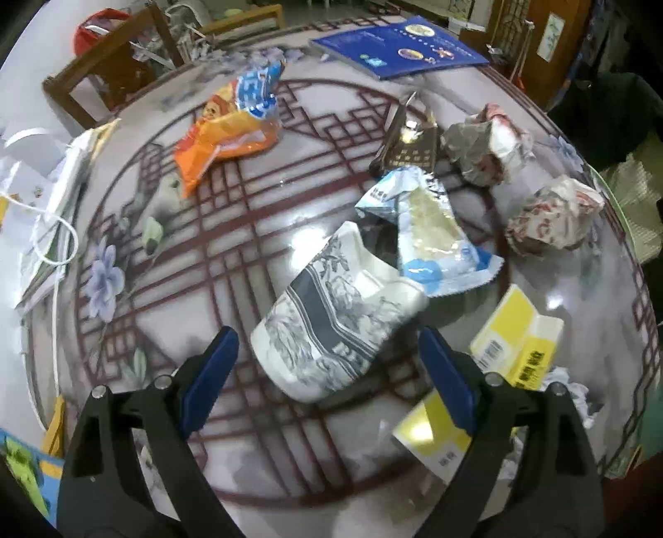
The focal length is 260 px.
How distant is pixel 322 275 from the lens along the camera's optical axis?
0.431ft

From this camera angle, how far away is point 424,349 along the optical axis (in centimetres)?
10.2

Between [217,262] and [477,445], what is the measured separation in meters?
0.187

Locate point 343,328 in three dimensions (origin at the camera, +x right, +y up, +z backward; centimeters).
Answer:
(0.7, -3.4, -12.3)

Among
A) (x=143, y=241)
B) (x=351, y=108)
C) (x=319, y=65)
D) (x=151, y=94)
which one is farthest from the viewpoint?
(x=151, y=94)

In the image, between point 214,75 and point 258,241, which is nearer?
point 258,241

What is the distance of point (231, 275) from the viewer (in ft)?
0.570

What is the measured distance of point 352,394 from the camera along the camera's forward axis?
14.1 cm

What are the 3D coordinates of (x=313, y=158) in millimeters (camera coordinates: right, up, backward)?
(-14, 87, -207)

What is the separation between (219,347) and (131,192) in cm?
24.7

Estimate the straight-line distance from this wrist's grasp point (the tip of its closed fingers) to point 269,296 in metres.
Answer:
0.055

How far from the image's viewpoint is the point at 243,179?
0.205 meters

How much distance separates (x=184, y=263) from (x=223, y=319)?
2.35 inches

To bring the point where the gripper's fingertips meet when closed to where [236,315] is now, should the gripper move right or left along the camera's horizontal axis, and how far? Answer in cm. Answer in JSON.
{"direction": "left", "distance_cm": 6.3}

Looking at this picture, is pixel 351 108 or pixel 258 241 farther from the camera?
pixel 351 108

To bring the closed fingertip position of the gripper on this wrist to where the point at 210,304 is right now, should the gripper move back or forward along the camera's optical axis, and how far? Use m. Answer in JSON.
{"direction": "forward", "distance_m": 0.036}

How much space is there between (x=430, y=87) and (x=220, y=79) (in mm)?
298

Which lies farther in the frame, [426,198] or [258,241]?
[258,241]

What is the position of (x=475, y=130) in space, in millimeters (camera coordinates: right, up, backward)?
(106, 94, -146)

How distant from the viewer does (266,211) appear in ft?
0.626

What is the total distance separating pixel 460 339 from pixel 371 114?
219 mm

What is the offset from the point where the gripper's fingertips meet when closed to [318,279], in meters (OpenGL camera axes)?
(-0.005, 0.025, 0.000)

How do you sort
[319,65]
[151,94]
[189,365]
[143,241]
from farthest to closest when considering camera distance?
[151,94], [319,65], [143,241], [189,365]

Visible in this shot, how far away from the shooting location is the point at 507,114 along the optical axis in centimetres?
22.8

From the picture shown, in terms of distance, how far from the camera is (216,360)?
88mm

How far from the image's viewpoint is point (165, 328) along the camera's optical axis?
0.531ft

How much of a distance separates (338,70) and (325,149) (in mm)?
160
